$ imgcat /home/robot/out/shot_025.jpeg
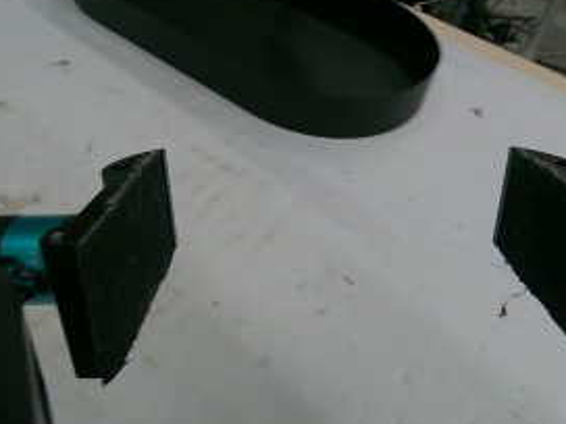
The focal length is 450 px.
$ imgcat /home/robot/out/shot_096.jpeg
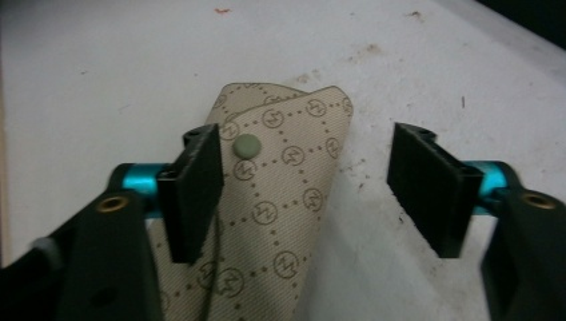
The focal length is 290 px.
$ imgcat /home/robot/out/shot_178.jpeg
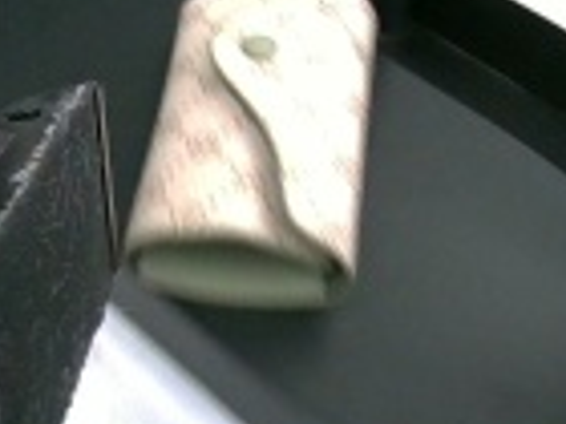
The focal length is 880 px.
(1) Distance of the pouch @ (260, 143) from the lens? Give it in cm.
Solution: 23.0 cm
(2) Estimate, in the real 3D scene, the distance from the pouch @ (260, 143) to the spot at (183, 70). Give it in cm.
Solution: 4.0 cm
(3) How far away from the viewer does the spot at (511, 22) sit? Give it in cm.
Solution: 27.7 cm
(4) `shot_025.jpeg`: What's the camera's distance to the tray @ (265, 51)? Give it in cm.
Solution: 32.3 cm
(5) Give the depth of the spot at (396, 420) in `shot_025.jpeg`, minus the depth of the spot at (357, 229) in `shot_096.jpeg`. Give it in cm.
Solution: 4.9 cm
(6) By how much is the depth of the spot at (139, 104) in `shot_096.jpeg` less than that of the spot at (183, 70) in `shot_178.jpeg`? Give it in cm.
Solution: 9.3 cm
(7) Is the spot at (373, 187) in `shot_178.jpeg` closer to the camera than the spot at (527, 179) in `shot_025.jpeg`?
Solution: No
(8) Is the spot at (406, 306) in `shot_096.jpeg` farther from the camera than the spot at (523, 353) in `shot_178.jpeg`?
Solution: No
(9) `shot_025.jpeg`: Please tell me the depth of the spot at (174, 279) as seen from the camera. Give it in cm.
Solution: 19.5 cm
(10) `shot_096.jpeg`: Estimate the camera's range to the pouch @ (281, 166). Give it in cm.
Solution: 10.2 cm
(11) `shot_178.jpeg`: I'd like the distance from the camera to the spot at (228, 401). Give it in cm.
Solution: 21.0 cm
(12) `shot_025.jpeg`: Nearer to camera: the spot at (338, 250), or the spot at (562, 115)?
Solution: The spot at (338, 250)
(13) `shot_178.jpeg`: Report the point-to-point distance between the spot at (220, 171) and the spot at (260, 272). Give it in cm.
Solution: 2.8 cm
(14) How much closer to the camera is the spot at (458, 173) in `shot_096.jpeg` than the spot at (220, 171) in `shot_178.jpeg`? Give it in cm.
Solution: 15.4 cm
